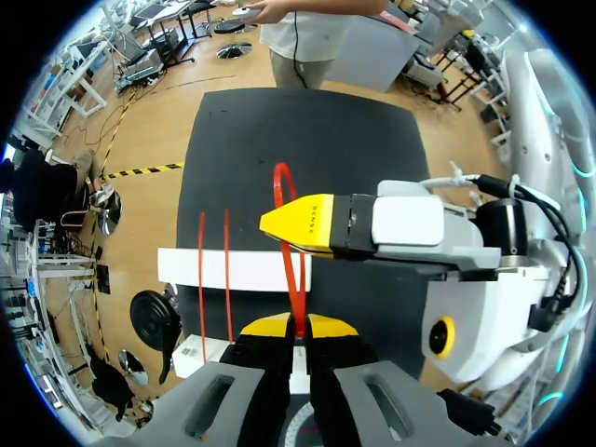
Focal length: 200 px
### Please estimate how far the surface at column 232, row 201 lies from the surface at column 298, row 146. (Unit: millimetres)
Roughly 205 mm.

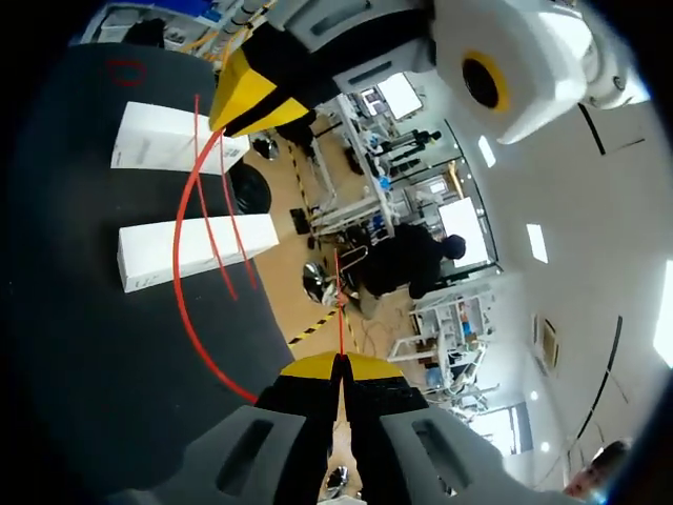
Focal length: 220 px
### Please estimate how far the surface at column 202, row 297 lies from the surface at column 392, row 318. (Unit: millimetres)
Roughly 3220 mm.

